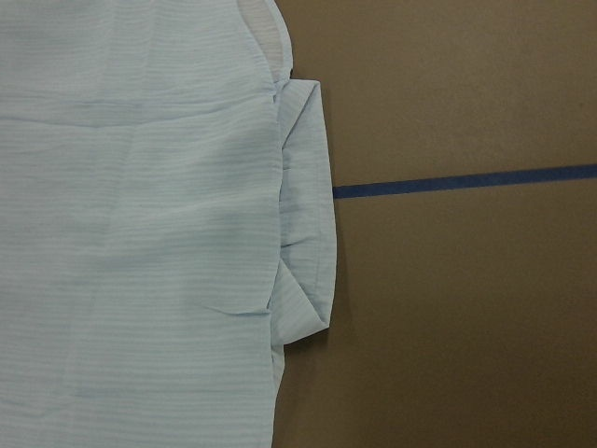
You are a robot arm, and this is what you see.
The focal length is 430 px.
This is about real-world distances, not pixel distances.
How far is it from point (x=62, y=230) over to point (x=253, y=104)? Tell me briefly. Looks like 19.5 centimetres.
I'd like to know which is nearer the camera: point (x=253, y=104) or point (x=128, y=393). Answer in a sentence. Point (x=128, y=393) is closer.
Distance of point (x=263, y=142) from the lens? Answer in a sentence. I'd estimate 35.4 centimetres.
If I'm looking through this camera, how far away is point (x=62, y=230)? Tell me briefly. Close to 36.9 centimetres.
